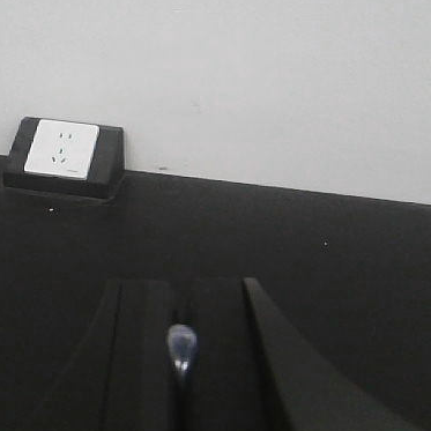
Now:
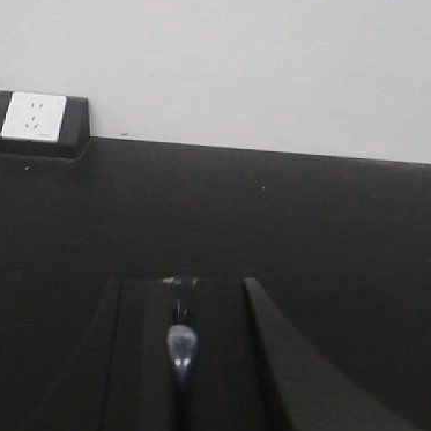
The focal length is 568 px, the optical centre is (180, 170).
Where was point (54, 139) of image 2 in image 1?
[83, 176]
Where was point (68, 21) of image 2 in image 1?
[103, 42]
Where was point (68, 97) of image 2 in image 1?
[101, 126]
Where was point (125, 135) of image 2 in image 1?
[163, 170]
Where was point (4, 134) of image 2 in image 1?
[27, 168]
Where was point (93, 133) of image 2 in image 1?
[127, 166]
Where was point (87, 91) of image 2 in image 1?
[121, 120]
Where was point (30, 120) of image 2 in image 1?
[57, 153]
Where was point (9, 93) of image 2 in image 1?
[36, 120]
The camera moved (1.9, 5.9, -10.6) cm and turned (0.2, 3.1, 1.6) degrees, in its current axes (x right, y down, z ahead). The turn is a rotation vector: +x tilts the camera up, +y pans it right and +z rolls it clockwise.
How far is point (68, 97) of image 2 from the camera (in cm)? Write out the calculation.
In image 1: (101, 126)
Lens distortion: small
Without the rotation = (101, 126) rotated by (-0.2, -3.1, -1.6) degrees = (68, 130)
Shift in y = 130 - 97 = 33 px
Pixels from centre = 130 - 170 = -40 px
Depth = (focal length * move down - pixels from centre * move ahead) / shift = (568 * 5.9 - (-40) * (-10.6)) / 33 = (3351.2 - 424) / 33 = 2927.2 / 33 = 88.7 cm
